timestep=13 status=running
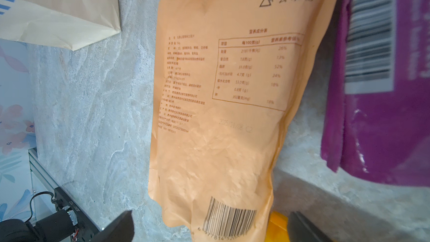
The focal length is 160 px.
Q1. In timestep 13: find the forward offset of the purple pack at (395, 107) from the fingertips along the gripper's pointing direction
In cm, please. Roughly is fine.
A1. 1 cm

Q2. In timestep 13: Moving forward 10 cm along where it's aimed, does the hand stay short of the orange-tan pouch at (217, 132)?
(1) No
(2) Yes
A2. 1

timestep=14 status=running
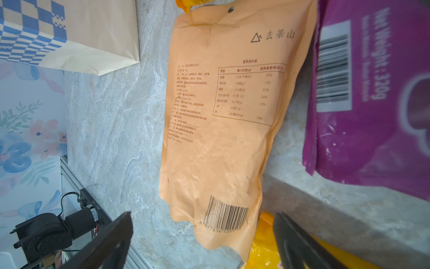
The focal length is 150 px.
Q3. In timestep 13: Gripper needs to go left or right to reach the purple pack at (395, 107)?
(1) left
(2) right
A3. 2

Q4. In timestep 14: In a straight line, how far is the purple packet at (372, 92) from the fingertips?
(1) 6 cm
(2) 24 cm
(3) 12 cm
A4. 3

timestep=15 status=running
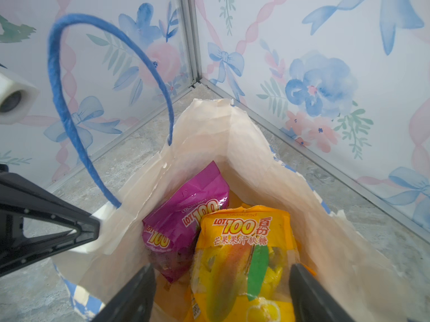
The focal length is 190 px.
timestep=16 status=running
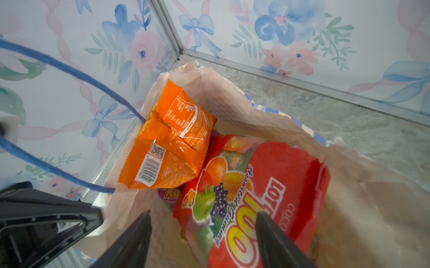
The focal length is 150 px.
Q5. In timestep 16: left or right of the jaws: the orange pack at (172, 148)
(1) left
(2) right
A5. 1

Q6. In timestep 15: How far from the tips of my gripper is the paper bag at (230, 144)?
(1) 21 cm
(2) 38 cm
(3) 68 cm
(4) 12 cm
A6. 1

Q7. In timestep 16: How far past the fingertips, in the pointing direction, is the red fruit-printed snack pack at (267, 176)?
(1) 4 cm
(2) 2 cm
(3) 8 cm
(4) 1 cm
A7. 1

